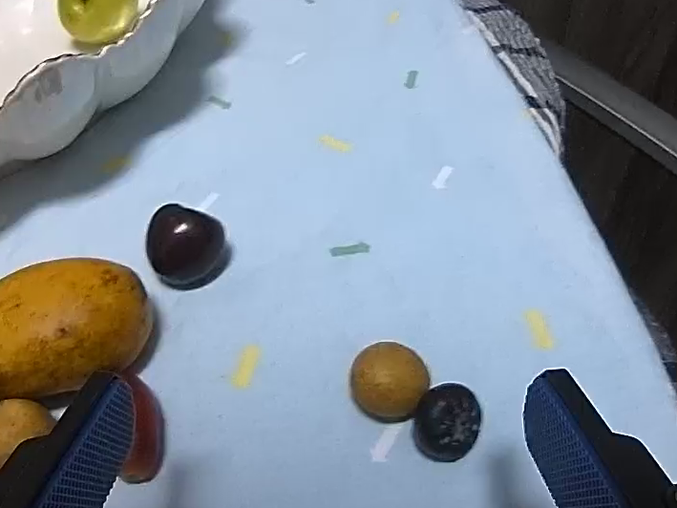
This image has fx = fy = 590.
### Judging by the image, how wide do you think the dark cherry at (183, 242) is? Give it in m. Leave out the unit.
0.03

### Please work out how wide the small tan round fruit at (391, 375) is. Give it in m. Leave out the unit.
0.02

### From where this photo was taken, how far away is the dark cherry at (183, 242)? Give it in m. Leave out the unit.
0.19

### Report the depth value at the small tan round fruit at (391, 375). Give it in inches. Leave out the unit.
6

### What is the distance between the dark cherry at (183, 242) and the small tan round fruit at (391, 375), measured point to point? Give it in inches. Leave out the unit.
3

